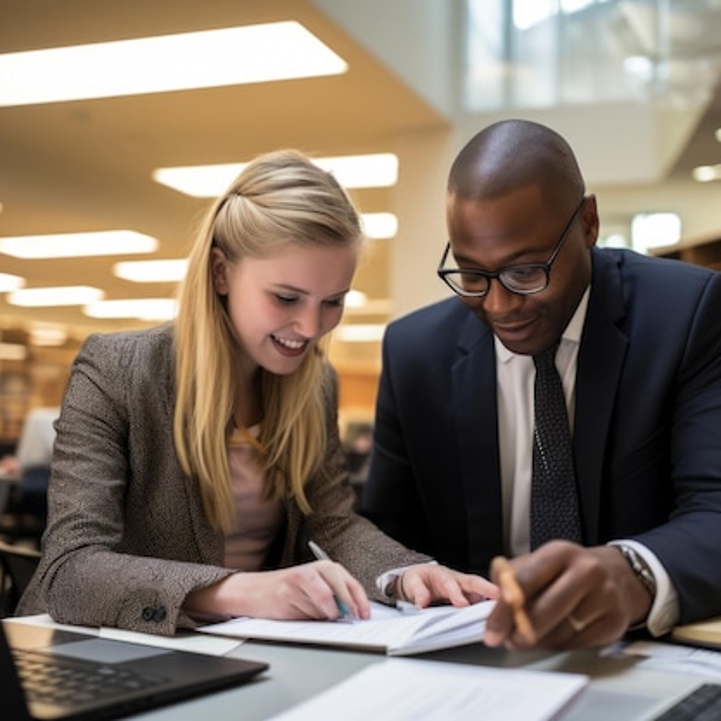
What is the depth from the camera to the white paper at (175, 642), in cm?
119.0
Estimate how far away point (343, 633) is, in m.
1.152
